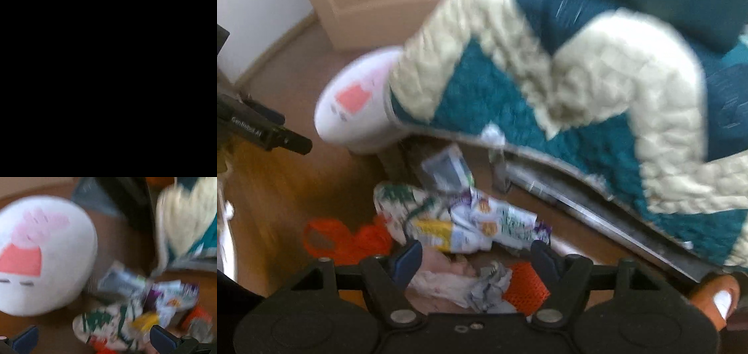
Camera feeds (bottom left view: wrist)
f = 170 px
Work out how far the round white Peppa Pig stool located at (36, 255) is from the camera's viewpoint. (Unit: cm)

About 31.2 cm from the camera.

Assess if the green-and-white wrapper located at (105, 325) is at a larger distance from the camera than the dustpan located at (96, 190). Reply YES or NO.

NO.

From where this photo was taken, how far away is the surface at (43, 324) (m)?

The surface at (43, 324) sits about 0.419 m away.

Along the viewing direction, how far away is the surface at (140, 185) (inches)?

Maybe 21.1 in.

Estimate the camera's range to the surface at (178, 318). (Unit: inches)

Maybe 18.2 in.

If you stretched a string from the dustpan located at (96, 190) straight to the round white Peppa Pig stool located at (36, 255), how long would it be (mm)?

Somewhere around 412 mm.

